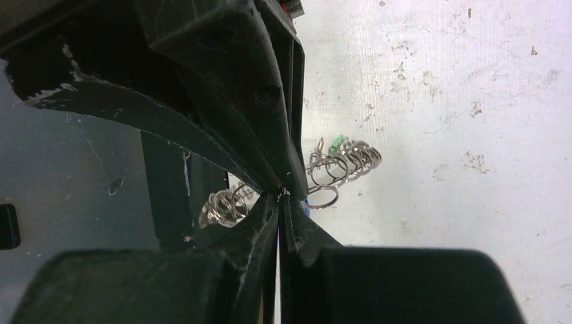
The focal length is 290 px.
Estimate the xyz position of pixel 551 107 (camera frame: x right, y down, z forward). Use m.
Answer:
(0.342, -0.069, 0.369)

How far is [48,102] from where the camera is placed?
7.0 centimetres

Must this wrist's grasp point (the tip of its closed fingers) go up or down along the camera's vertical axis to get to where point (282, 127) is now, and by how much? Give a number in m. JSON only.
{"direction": "up", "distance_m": 0.031}

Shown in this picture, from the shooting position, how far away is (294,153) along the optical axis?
0.14 metres

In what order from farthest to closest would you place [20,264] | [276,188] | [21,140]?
[20,264]
[21,140]
[276,188]

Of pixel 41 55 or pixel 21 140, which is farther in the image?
pixel 21 140

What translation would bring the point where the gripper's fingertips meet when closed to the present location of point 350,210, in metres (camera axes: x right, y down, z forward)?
(0.100, 0.054, 0.277)

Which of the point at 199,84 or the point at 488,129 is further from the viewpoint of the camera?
the point at 488,129

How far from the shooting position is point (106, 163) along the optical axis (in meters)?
0.48

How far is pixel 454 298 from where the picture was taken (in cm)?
3.0

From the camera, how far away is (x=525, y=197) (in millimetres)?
387

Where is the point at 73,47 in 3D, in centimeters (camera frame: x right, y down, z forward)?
(-4.6, -2.5, 6.3)

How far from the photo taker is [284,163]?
12.6 centimetres

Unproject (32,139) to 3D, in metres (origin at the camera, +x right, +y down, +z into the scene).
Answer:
(-0.434, -0.038, 0.498)

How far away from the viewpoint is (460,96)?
38.4cm

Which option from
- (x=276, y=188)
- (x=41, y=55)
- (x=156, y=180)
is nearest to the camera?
(x=41, y=55)

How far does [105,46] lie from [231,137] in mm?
51

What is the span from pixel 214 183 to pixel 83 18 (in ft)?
1.31

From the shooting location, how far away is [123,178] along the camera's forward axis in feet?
1.57

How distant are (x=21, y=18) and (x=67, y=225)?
0.57 meters

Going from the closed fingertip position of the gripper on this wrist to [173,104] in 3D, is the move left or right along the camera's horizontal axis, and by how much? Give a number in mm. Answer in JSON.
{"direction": "left", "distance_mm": 31}

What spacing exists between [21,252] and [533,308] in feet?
2.76

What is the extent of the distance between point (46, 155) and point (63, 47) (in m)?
0.57

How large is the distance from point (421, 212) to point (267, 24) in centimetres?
38.9

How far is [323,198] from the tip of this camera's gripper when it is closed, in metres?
0.29

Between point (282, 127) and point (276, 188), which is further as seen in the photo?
point (276, 188)

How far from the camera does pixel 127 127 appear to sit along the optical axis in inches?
18.34
